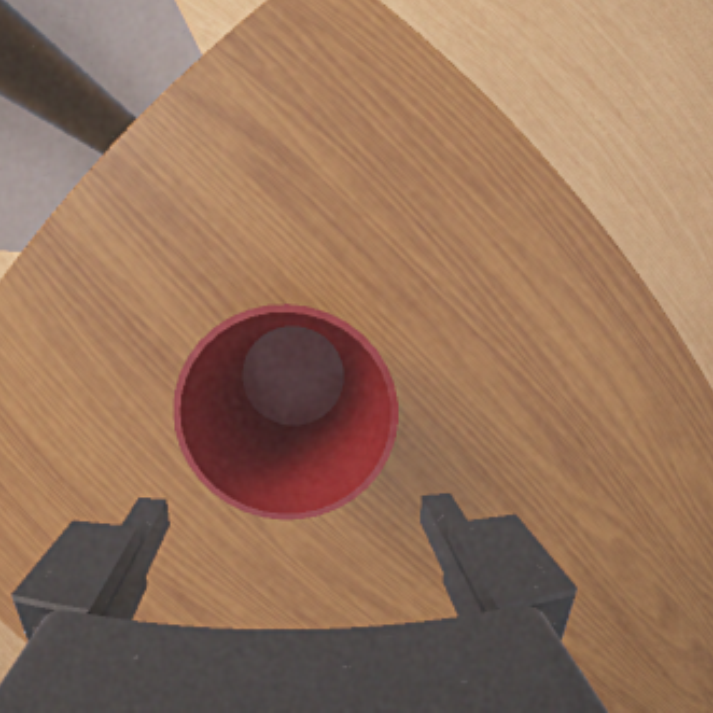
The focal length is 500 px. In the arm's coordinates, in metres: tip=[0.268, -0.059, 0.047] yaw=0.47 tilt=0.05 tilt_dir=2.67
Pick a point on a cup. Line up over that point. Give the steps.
Cup: at (285, 412)
Spot straight below the gripper: (302, 407)
Offset right in the image ≈ -0.009 m
Offset up in the image ≈ -0.003 m
Image right, in the arm's axes = (cos(yaw), sin(yaw)) = (cos(0.47), sin(0.47)) = (0.892, 0.453)
Image up, in the arm's axes = (-sin(yaw), cos(yaw)) = (-0.453, 0.892)
Move = offset right × image right + offset up × image up = -0.009 × (0.892, 0.453) + (-0.003) × (-0.453, 0.892) = (-0.007, -0.007) m
Goal = tip + move = (0.268, -0.059) + (-0.007, -0.007) = (0.261, -0.066) m
Length of the move = √((-0.007)² + (-0.007)²) = 0.010 m
Lined up to begin with (within 0.02 m)? 0.010 < 0.02, so yes
